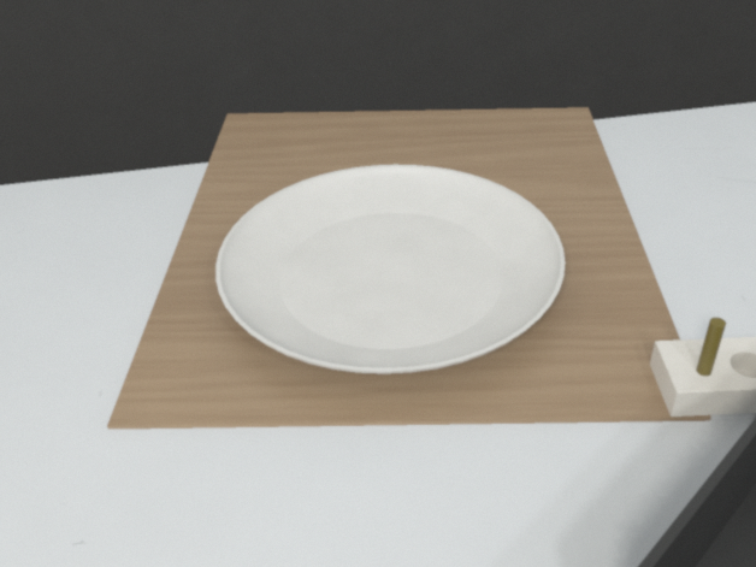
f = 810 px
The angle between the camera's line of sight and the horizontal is 38 deg.
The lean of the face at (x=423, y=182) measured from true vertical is 59 deg.
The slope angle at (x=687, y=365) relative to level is 0 deg.
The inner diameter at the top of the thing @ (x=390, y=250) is 7.2 inches.
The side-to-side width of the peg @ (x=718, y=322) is 0.3 inches.
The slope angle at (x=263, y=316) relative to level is 22 deg.
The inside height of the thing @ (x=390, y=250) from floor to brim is 0.6 inches.
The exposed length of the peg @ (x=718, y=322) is 1.2 inches.
